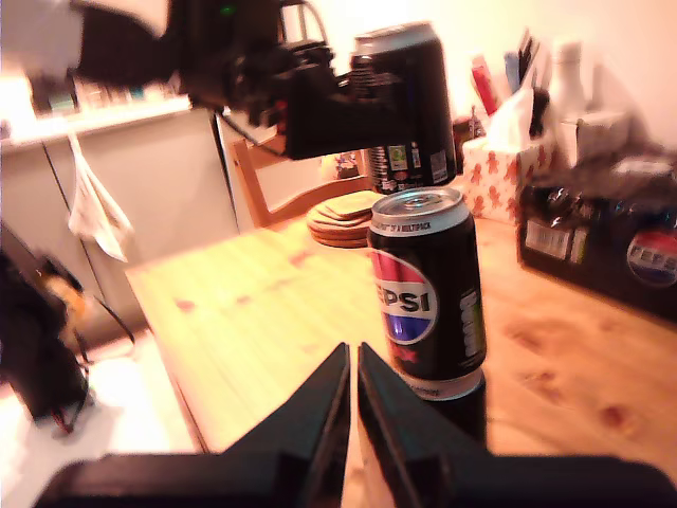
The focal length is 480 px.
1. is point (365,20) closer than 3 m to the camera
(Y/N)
Y.
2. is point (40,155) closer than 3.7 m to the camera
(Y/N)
Y.
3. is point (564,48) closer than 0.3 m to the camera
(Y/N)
N.
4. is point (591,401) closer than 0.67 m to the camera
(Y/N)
Y.
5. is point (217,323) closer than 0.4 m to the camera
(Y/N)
N.
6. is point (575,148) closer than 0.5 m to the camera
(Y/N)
N.
